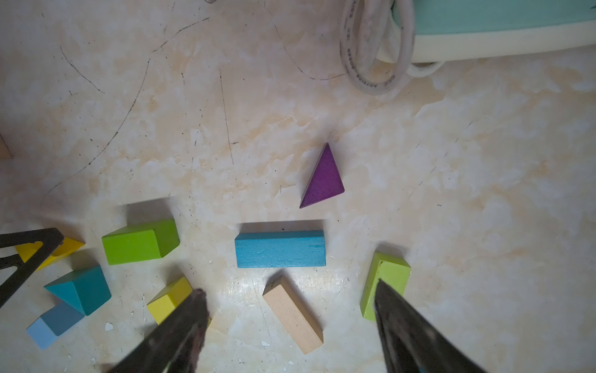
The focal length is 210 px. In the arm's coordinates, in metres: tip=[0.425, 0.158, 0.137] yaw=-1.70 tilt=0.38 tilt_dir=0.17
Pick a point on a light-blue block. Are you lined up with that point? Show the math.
Light-blue block: at (274, 249)
Spot straight below the gripper: (306, 221)
Gap right in the picture ~ -0.031 m
Gap up in the picture ~ -0.023 m
Picture right, in the arm's axes = (cos(yaw), sin(yaw)) = (cos(-1.70), sin(-1.70)) = (-0.129, -0.992)
Picture up, in the arm's axes = (-sin(yaw), cos(yaw)) = (0.992, -0.129)
Move = gap right * picture right + gap up * picture up = -0.031 * (-0.129, -0.992) + (-0.023) * (0.992, -0.129) = (-0.019, 0.034) m
New position = tip + move = (0.425, 0.158) + (-0.019, 0.034) = (0.406, 0.192) m
Length of the move = sqrt((-0.019)**2 + 0.034**2) = 0.039 m
Lined up (within 0.02 m)? 0.039 >= 0.02, so no
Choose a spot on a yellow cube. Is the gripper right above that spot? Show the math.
Yellow cube: at (174, 293)
Spot straight below the gripper: (306, 221)
Gap right in the picture ~ -0.136 m
Gap up in the picture ~ -0.072 m
Picture right, in the arm's axes = (cos(yaw), sin(yaw)) = (cos(-1.70), sin(-1.70)) = (-0.129, -0.992)
Picture up, in the arm's axes = (-sin(yaw), cos(yaw)) = (0.992, -0.129)
Move = gap right * picture right + gap up * picture up = -0.136 * (-0.129, -0.992) + (-0.072) * (0.992, -0.129) = (-0.054, 0.144) m
New position = tip + move = (0.425, 0.158) + (-0.054, 0.144) = (0.371, 0.302) m
Length of the move = sqrt((-0.054)**2 + 0.144**2) = 0.154 m
Lined up (within 0.02 m)? 0.154 >= 0.02, so no
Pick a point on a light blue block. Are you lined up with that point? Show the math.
Light blue block: at (50, 325)
Spot straight below the gripper: (306, 221)
Gap right in the picture ~ -0.286 m
Gap up in the picture ~ -0.117 m
Picture right, in the arm's axes = (cos(yaw), sin(yaw)) = (cos(-1.70), sin(-1.70)) = (-0.129, -0.992)
Picture up, in the arm's axes = (-sin(yaw), cos(yaw)) = (0.992, -0.129)
Move = gap right * picture right + gap up * picture up = -0.286 * (-0.129, -0.992) + (-0.117) * (0.992, -0.129) = (-0.079, 0.299) m
New position = tip + move = (0.425, 0.158) + (-0.079, 0.299) = (0.346, 0.457) m
Length of the move = sqrt((-0.079)**2 + 0.299**2) = 0.309 m
Lined up (within 0.02 m)? 0.309 >= 0.02, so no
